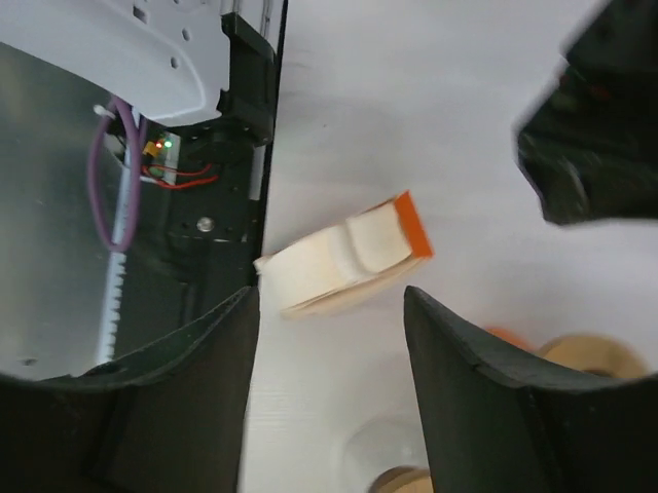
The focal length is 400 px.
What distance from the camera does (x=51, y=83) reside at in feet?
1.225

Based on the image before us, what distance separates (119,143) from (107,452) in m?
0.391

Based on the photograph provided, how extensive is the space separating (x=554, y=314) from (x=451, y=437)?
421 mm

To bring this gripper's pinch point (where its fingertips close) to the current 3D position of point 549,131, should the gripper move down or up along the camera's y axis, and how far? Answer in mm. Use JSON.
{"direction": "up", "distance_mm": 62}

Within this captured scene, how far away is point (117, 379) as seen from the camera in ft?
0.221

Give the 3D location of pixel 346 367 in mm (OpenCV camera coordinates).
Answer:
(14, 120, 410)

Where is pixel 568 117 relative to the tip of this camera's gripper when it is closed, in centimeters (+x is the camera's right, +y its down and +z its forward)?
(9.1, -6.7, 0.2)

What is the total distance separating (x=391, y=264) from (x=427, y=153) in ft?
0.573

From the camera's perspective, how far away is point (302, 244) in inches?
12.65

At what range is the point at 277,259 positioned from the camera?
0.347 m

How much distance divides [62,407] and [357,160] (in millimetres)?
393

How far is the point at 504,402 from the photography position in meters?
0.061

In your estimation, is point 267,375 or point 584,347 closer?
point 584,347

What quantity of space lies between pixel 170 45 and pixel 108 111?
8.30 inches

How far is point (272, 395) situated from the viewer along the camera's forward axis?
398 millimetres

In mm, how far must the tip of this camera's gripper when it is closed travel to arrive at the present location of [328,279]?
174

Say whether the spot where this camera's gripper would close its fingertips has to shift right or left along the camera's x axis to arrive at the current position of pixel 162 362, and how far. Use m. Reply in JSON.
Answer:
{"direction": "left", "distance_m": 0.033}

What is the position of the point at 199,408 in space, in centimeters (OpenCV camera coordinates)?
(-2.8, 3.3, 8.3)

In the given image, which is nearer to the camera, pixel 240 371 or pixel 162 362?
pixel 162 362

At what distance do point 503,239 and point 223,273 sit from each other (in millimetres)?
298

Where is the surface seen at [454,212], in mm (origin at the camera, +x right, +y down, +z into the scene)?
(130, -40, 431)

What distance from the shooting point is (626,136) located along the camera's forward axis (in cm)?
13.9

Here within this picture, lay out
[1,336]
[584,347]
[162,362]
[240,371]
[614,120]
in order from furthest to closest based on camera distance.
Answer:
[1,336], [584,347], [614,120], [240,371], [162,362]

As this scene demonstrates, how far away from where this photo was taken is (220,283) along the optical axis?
0.392 m

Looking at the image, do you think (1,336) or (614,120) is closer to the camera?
(614,120)

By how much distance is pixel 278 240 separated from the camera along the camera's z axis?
1.323 ft

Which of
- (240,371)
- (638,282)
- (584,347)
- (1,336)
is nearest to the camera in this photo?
(240,371)
